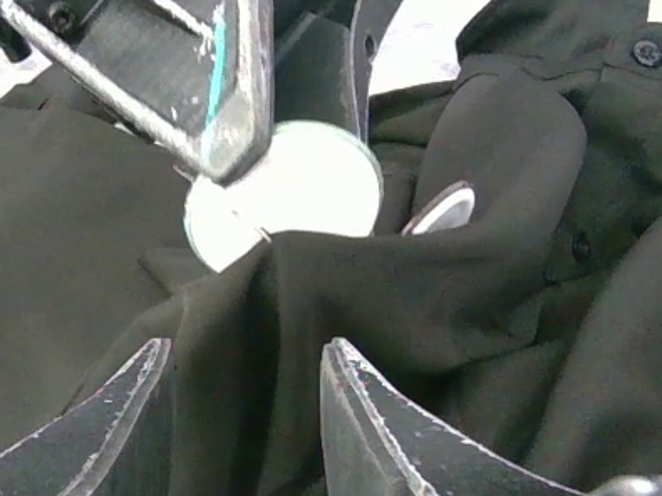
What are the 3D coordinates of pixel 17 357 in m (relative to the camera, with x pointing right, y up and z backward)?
(-0.150, -0.052, -0.329)

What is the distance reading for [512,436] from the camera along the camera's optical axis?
212 millimetres

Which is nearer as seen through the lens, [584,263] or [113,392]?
[113,392]

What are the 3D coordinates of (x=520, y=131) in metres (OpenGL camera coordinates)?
(0.065, 0.040, -0.262)

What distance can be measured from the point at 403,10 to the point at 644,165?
0.250 metres

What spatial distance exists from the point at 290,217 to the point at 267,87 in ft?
0.085

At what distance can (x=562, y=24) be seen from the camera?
0.310 m

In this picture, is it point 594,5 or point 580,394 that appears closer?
point 580,394

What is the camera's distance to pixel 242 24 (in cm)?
14.6

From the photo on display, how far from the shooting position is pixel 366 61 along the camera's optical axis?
20.8 centimetres

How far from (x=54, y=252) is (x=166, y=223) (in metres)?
0.061

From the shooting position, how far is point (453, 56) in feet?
1.464

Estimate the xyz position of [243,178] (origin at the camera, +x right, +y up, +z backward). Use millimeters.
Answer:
(-17, 13, -139)

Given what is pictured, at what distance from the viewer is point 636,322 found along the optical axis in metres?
0.227

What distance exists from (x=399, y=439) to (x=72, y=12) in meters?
0.133

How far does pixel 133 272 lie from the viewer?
0.359 meters

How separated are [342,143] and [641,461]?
0.427ft

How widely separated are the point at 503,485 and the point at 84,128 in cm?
40.5

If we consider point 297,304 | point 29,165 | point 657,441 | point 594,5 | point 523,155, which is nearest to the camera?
point 297,304

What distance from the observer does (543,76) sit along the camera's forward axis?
0.298 m

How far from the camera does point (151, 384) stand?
0.366 feet

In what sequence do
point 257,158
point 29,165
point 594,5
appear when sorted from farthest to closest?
point 29,165 > point 594,5 > point 257,158

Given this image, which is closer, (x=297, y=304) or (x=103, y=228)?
(x=297, y=304)
